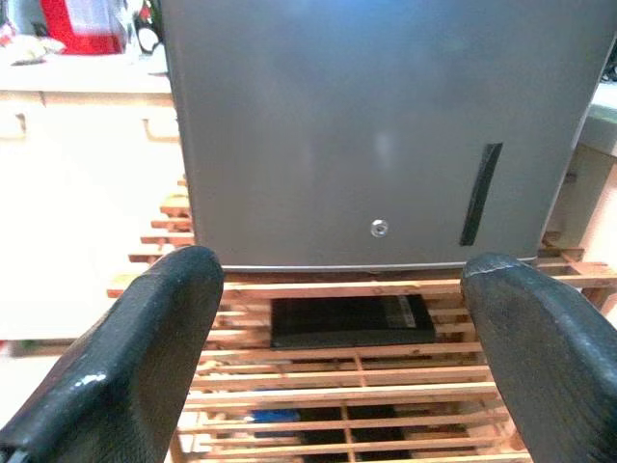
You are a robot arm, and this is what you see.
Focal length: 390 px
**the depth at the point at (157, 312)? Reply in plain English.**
The z-distance from the camera to the point at (157, 312) is 6.7cm.

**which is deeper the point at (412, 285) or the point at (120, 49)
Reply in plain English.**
Of the pair the point at (412, 285) and the point at (120, 49), the one farther out is the point at (120, 49).

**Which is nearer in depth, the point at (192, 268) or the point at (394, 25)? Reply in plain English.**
Between the point at (192, 268) and the point at (394, 25), the one more in the foreground is the point at (192, 268).

